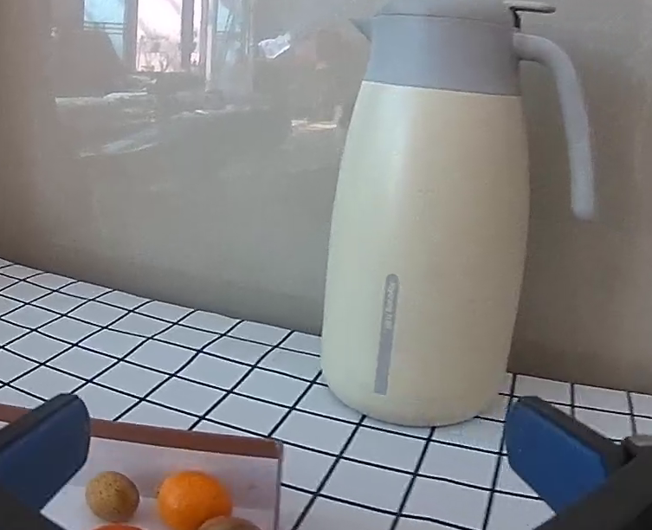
* **measured depth of the spot at <240, 384>:** 46.0 cm
* **est. distance the spot at <145, 465> to the spot at <95, 22>:** 46.4 cm
* **the spot at <254, 274> / the spot at <229, 393> distance:** 16.7 cm
* **depth diff the spot at <254, 274> - the spot at <497, 222>:** 20.6 cm
* **the spot at <229, 393> depth value:** 44.8 cm
* **greater camera distance (the spot at <145, 465>, the spot at <95, 22>):** The spot at <95, 22>
